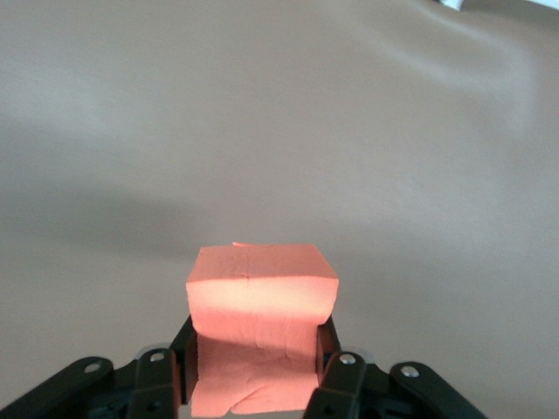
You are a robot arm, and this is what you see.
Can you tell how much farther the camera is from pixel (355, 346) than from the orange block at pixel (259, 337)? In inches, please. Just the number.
11.0
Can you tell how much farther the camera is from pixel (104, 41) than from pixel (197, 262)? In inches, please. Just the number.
7.8
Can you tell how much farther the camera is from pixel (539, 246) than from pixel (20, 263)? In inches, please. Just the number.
2.5
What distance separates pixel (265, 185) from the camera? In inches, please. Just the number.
15.1
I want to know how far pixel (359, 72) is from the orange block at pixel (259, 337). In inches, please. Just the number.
13.2
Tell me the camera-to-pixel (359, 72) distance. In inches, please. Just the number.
15.0
